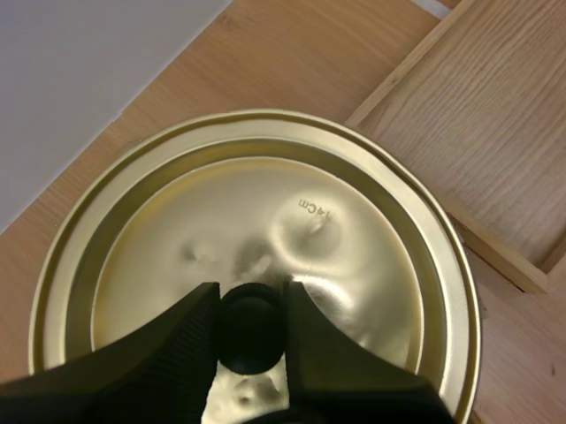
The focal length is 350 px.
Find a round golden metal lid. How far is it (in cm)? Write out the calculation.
Pixel: (263, 196)
Opposite edges: (61, 229), (470, 277)
Size in pixels = √((470 − 61)² + (277 − 229)²) = 412 px
Real size ≈ 16.2 cm
Depth = focal length × real size ÷ size in pixels = 350 × 16.2 ÷ 412 = 13.8 cm
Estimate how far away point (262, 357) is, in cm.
11.0
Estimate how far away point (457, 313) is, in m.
0.133
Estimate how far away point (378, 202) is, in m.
0.144
